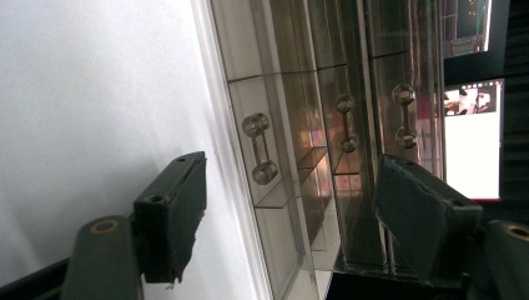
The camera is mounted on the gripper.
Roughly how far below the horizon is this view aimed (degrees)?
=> Around 27 degrees.
